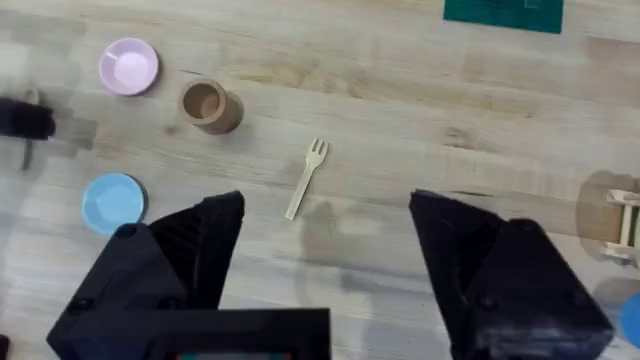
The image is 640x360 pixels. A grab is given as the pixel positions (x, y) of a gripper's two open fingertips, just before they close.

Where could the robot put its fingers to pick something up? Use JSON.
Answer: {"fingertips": [[189, 132], [232, 86]]}

